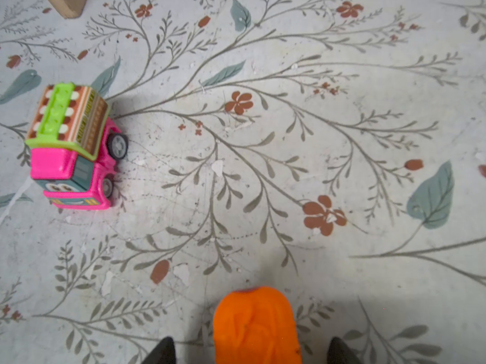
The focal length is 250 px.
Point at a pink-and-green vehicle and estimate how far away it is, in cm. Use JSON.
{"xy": [77, 143], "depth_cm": 10.7}
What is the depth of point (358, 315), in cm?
10.1
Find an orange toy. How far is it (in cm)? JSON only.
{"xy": [258, 352], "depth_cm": 7.0}
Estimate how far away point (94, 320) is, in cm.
11.2
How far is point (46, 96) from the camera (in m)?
0.113
